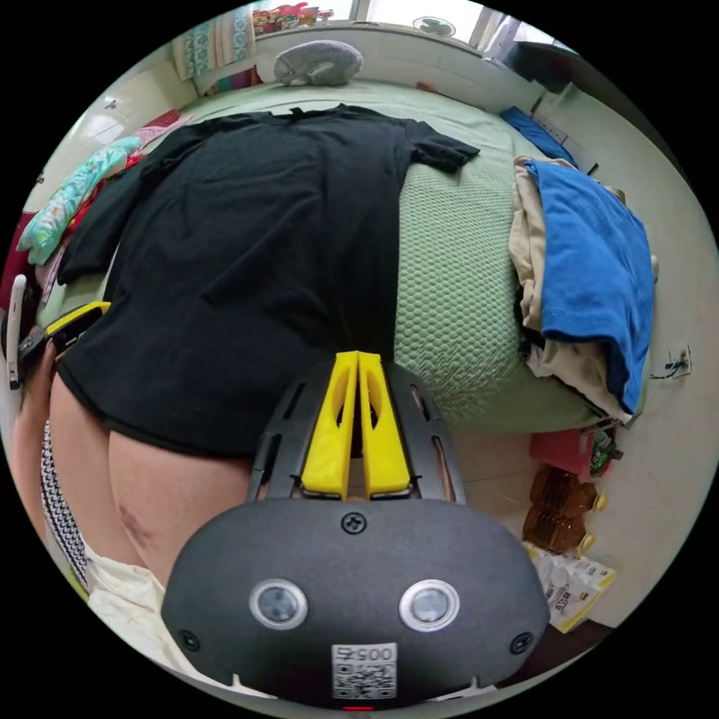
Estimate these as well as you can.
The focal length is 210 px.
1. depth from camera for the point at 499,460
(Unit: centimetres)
59.4 centimeters
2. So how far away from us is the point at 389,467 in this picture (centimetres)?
6.4 centimeters
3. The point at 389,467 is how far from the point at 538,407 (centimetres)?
22.9 centimeters
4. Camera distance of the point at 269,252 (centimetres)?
15.2 centimeters
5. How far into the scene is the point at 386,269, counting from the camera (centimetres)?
15.2 centimeters
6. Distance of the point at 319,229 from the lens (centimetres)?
15.9 centimeters
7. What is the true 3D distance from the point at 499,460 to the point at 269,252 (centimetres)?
83.8 centimeters
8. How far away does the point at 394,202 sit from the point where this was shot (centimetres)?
16.2 centimeters
